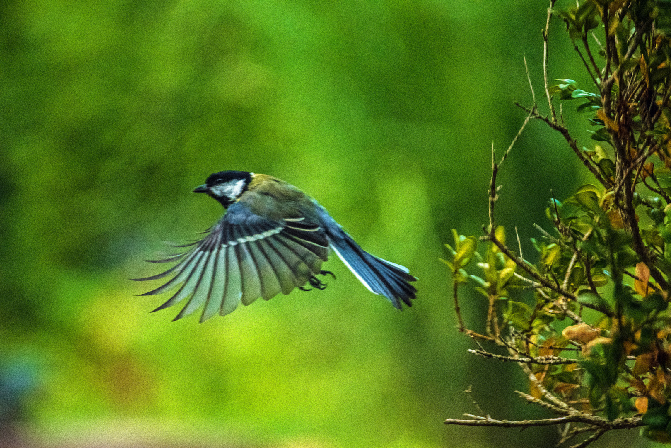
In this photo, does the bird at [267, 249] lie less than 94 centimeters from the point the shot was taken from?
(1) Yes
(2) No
1
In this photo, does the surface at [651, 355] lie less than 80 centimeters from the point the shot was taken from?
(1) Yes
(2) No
1
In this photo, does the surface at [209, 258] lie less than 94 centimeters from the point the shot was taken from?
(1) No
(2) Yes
2
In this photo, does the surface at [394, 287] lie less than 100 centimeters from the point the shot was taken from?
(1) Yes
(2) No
1
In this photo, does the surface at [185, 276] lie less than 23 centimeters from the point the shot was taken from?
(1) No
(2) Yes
1
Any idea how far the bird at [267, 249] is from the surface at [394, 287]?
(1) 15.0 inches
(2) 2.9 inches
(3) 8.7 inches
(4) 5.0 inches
2
